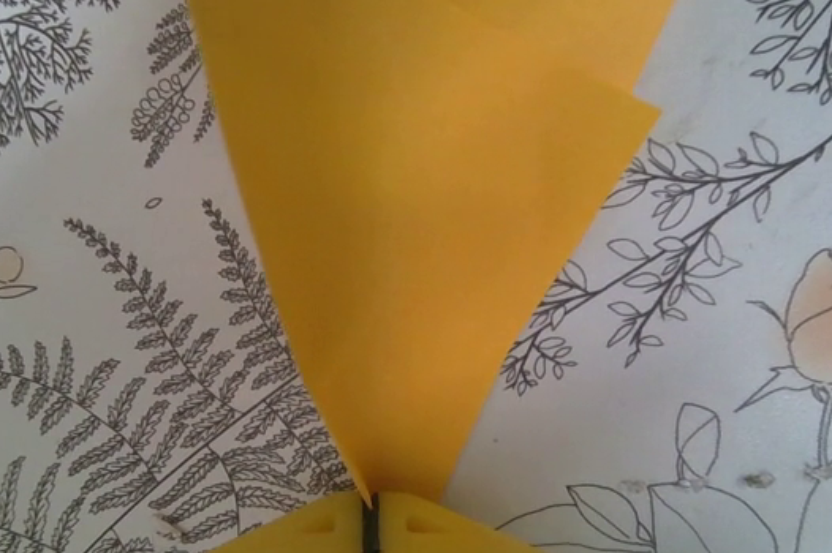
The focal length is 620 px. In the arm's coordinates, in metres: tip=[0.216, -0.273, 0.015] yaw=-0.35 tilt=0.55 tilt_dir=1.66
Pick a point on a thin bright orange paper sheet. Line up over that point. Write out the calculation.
Thin bright orange paper sheet: at (426, 158)
Where the gripper would land: (376, 517)
Offset right in the image ≈ 0.010 m
Offset up in the image ≈ 0.055 m
Image right, in the arm's axes = (cos(yaw), sin(yaw)) = (cos(-0.35), sin(-0.35)) = (0.939, -0.343)
Image up, in the arm's axes = (-sin(yaw), cos(yaw)) = (0.343, 0.939)
Move = offset right × image right + offset up × image up = 0.010 × (0.939, -0.343) + 0.055 × (0.343, 0.939) = (0.028, 0.048) m
Goal = tip + move = (0.216, -0.273) + (0.028, 0.048) = (0.244, -0.225) m
Distance to move = √(0.028² + 0.048²) = 0.056 m
Lined up to begin with (within 0.02 m)? 0.056 ≥ 0.02, so no
